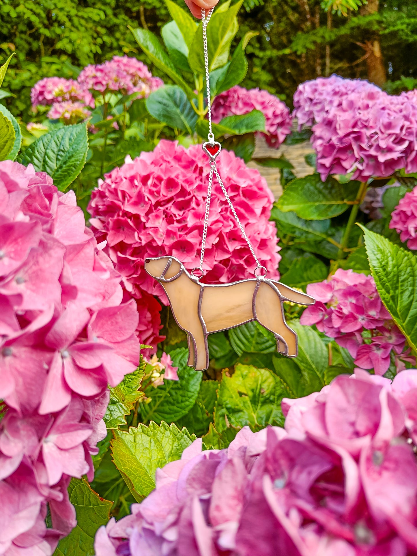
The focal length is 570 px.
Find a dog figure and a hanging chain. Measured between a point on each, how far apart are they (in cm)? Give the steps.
Dog figure: pixel (224, 307), depth ~ 37.0 cm
Hanging chain: pixel (213, 168), depth ~ 39.2 cm
Difference across the image ~ 9.5 cm
Depth difference = 39.2 - 37.0 = 2.2 cm
Distance = sqrt(difference across the image**2 + depth difference**2) = sqrt(9.5**2 + 2.2**2) = 9.8 cm
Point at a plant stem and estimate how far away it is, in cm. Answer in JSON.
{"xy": [352, 218], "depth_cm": 67.1}
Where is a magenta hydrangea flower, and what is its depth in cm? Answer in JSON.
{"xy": [178, 217], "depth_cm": 43.3}
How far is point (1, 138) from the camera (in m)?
0.331
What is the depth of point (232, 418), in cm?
38.8
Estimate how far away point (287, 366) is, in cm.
47.4
